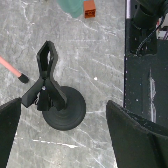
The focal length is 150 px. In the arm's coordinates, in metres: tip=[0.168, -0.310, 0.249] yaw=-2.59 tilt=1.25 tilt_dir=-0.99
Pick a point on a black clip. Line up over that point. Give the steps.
Black clip: at (45, 75)
Going straight down, the gripper lands at: (65, 107)
Error right in the picture ≈ -0.021 m
Error up in the picture ≈ 0.033 m
Picture right, in the arm's axes = (cos(yaw), sin(yaw)) = (cos(-2.59), sin(-2.59)) = (-0.852, -0.524)
Picture up, in the arm's axes = (-sin(yaw), cos(yaw)) = (0.524, -0.852)
Move = error right × picture right + error up × picture up = -0.021 × (-0.852, -0.524) + 0.033 × (0.524, -0.852) = (0.035, -0.017) m
New position = tip + move = (0.168, -0.310) + (0.035, -0.017) = (0.203, -0.327) m
Length of the move = √(0.035² + (-0.017)²) = 0.039 m
Lined up to begin with (within 0.02 m)? 0.039 ≥ 0.02, so no
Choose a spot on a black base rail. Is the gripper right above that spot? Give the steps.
Black base rail: at (149, 88)
Going straight down, the gripper lands at: (65, 107)
Error right in the picture ≈ 0.185 m
Error up in the picture ≈ 0.092 m
Picture right, in the arm's axes = (cos(yaw), sin(yaw)) = (cos(-2.59), sin(-2.59)) = (-0.852, -0.524)
Picture up, in the arm's axes = (-sin(yaw), cos(yaw)) = (0.524, -0.852)
Move = error right × picture right + error up × picture up = 0.185 × (-0.852, -0.524) + 0.092 × (0.524, -0.852) = (-0.109, -0.175) m
New position = tip + move = (0.168, -0.310) + (-0.109, -0.175) = (0.059, -0.485) m
Length of the move = √((-0.109)² + (-0.175)²) = 0.206 m
Lined up (within 0.02 m)? 0.206 ≥ 0.02, so no
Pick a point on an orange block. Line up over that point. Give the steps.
Orange block: at (89, 7)
Going straight down, the gripper lands at: (65, 107)
Error right in the picture ≈ 0.044 m
Error up in the picture ≈ 0.327 m
Picture right, in the arm's axes = (cos(yaw), sin(yaw)) = (cos(-2.59), sin(-2.59)) = (-0.852, -0.524)
Picture up, in the arm's axes = (-sin(yaw), cos(yaw)) = (0.524, -0.852)
Move = error right × picture right + error up × picture up = 0.044 × (-0.852, -0.524) + 0.327 × (0.524, -0.852) = (0.134, -0.302) m
New position = tip + move = (0.168, -0.310) + (0.134, -0.302) = (0.302, -0.612) m
Length of the move = √(0.134² + (-0.302)²) = 0.330 m
Lined up to begin with (within 0.02 m)? 0.330 ≥ 0.02, so no
